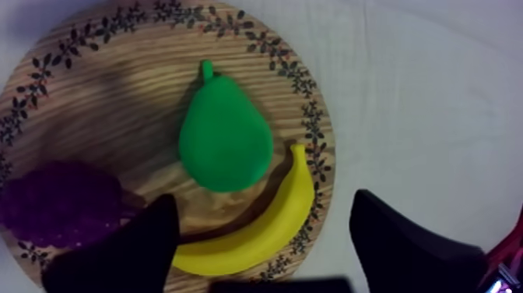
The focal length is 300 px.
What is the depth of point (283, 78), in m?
0.26
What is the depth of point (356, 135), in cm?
32.4
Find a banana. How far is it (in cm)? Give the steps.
Pixel: (257, 234)
Edge pixels: (199, 275), (310, 176)
Size in pixels = √((310 - 199)² + (275 - 176)²) = 149 px
Real size ≈ 13.6 cm
Distance = focal length · real size / size in pixels = 300 · 13.6 / 149 = 27.4 cm
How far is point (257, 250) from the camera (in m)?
0.26
